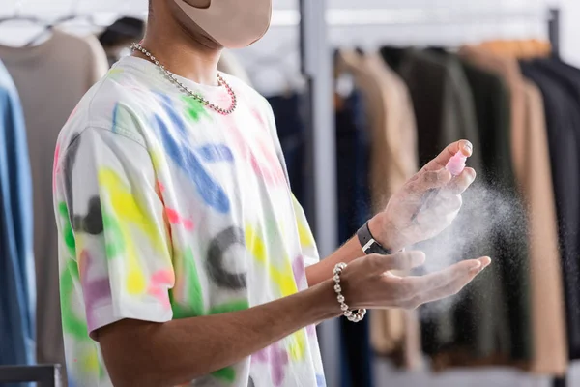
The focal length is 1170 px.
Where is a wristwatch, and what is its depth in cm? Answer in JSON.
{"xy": [370, 242], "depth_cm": 171.4}
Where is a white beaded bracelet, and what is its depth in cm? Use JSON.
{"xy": [341, 297], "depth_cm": 139.5}
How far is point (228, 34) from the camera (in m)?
1.564
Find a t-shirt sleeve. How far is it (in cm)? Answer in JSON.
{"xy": [115, 228], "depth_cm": 140.1}
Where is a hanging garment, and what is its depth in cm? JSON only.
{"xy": [537, 209], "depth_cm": 261.2}
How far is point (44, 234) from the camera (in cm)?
246.3
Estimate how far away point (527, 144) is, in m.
2.633
